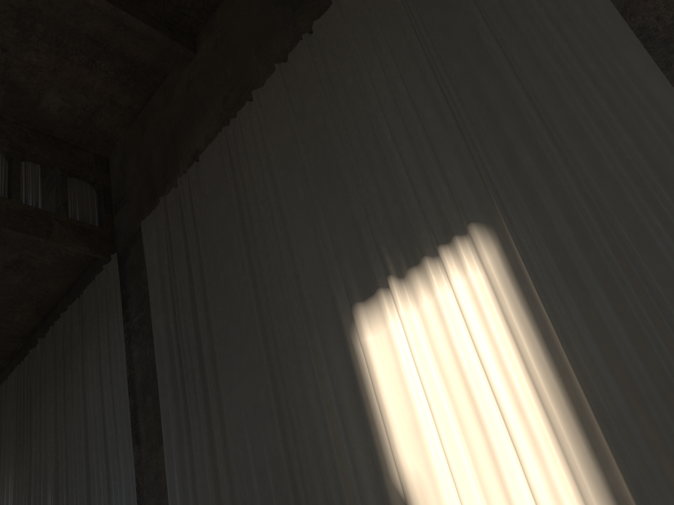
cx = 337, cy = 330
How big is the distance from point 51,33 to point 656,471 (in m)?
11.3

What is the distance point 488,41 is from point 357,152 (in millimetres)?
1886

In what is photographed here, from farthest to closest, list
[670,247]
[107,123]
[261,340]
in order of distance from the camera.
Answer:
[107,123] → [261,340] → [670,247]

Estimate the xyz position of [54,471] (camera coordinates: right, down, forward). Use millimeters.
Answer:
(-5525, 2762, 11306)

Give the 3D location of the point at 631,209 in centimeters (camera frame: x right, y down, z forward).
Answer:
(232, -96, 456)

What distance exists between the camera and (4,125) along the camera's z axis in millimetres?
11226

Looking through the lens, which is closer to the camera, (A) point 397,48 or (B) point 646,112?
(B) point 646,112

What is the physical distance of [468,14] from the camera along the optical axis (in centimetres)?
607

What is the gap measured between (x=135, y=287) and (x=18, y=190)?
2.83 m

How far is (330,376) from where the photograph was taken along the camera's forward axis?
653 cm

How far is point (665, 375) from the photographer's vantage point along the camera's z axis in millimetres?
4161

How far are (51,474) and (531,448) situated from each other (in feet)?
32.9

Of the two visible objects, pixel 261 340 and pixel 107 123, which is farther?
pixel 107 123

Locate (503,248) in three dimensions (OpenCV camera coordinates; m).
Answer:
(1.54, -0.76, 5.35)

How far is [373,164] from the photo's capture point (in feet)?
21.9

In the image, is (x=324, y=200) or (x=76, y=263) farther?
(x=76, y=263)

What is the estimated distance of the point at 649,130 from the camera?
4.58 metres

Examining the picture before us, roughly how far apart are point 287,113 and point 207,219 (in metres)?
2.13

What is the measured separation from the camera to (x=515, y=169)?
5.39 metres

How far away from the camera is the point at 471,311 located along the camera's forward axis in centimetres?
544

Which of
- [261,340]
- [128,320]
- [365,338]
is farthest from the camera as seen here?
[128,320]

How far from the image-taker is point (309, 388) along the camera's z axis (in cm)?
676

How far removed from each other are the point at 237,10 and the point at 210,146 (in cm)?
261
